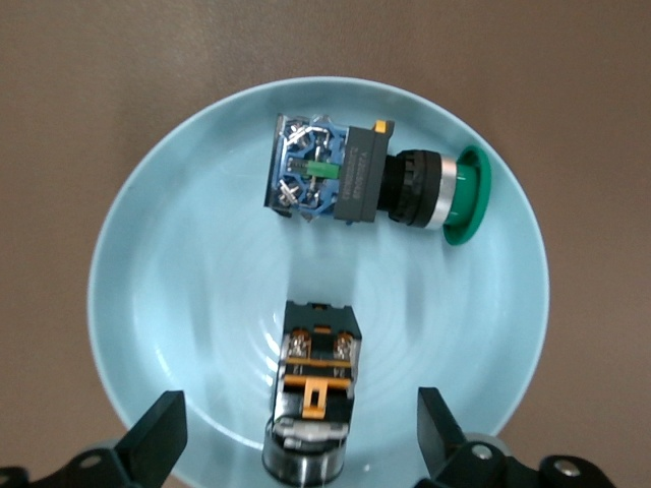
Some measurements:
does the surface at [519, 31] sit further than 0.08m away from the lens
yep
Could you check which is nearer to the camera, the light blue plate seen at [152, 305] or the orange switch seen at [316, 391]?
the orange switch
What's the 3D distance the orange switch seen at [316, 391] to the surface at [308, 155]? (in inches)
about 3.4in
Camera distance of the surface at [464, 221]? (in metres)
about 0.148m
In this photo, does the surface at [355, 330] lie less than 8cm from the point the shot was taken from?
nope
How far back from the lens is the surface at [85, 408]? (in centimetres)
about 17.9cm
